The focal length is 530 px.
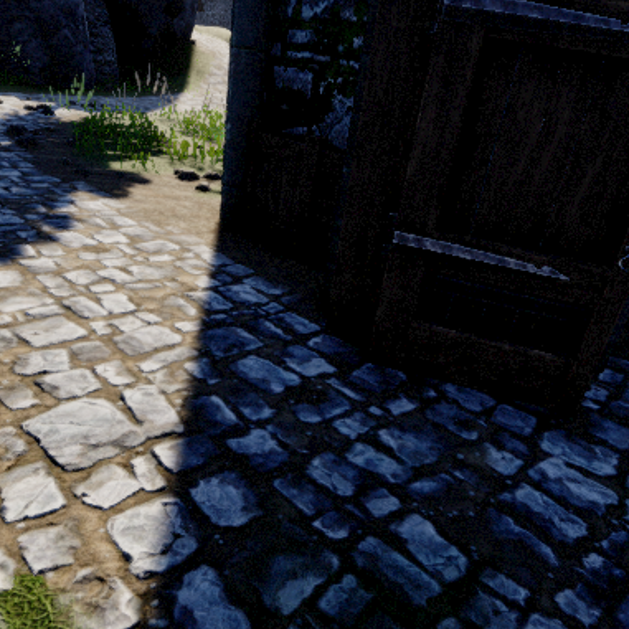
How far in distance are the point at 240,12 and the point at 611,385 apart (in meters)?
4.73

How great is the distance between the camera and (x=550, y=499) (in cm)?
250

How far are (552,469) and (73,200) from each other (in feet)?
18.6

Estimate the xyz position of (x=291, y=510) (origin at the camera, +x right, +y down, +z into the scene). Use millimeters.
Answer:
(-98, 846, 2202)

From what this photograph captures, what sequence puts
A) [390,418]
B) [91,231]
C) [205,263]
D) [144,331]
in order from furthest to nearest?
[91,231], [205,263], [144,331], [390,418]

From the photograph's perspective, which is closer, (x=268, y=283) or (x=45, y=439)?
(x=45, y=439)

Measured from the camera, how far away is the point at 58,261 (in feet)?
14.5

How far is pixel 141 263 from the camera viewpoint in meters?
4.67

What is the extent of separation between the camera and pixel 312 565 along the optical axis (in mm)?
1954

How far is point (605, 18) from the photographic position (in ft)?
8.27

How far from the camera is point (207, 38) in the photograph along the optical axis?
96.0ft

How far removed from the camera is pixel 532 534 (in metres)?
2.26

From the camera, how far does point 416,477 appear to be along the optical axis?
8.25 feet

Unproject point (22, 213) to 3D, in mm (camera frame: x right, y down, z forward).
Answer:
(-2901, -975, 5454)

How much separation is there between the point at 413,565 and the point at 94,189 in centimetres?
626

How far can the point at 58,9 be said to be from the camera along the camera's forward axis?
18.2m

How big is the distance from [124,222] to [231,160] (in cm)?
131

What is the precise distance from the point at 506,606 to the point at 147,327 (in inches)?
106

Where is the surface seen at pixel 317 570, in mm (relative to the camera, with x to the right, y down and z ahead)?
(13, 977, 1937)

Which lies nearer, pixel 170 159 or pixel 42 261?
pixel 42 261

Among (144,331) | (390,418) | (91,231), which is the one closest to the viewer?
(390,418)

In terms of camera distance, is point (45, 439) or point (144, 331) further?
point (144, 331)

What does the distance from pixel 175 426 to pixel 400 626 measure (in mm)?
1421
